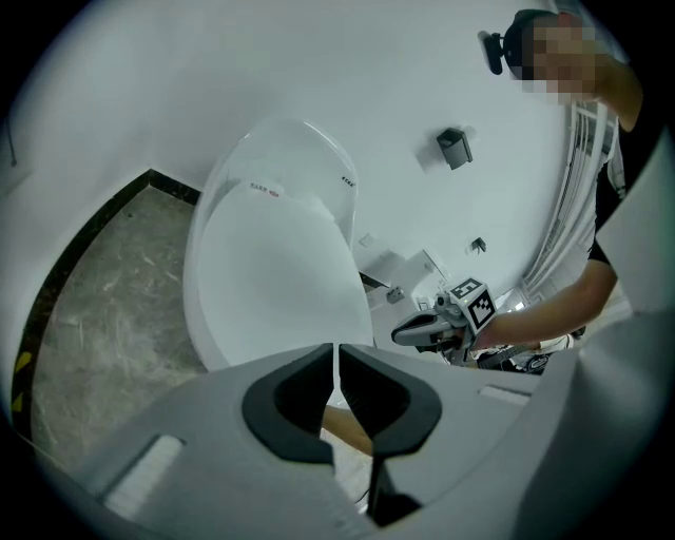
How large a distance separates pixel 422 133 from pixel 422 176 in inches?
9.06

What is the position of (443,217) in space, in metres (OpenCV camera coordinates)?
(0.758, -0.355, 0.980)

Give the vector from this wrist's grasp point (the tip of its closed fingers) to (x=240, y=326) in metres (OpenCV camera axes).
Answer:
(-0.125, 0.019, 0.062)

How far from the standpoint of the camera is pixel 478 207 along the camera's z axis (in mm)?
937

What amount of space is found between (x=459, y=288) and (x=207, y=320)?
1.350 feet

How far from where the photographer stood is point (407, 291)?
38.12 inches

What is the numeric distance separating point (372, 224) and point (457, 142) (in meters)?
0.621

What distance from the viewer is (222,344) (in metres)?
0.142

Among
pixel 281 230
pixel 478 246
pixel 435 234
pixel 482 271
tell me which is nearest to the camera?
pixel 281 230

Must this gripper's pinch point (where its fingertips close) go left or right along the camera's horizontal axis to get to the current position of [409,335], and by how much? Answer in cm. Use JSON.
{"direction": "right", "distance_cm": 12.0}

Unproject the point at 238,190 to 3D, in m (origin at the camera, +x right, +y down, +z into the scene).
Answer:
(-0.185, -0.147, 0.258)

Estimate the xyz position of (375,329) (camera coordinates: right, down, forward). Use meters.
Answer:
(0.279, 0.439, 1.070)

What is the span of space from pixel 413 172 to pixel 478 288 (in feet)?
2.421

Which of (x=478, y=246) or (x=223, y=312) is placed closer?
(x=223, y=312)

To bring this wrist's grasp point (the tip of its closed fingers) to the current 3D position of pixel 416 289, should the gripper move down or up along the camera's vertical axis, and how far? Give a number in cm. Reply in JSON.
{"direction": "down", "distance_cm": 8.7}

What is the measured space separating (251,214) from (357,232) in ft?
2.554

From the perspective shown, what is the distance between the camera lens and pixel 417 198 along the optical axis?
0.840 m

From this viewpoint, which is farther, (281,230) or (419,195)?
(419,195)

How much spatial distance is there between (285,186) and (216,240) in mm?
268

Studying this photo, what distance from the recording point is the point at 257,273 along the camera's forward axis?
22.9 cm

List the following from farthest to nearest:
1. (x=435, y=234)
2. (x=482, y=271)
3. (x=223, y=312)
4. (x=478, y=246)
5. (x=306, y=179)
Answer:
(x=482, y=271) > (x=478, y=246) > (x=435, y=234) > (x=306, y=179) > (x=223, y=312)

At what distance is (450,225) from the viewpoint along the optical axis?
1.047 m

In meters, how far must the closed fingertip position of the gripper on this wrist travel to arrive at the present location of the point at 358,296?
0.285

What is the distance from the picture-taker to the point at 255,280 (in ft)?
0.730

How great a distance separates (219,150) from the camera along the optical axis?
0.482m

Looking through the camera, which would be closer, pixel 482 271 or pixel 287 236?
pixel 287 236

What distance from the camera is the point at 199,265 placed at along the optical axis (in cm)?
16.7
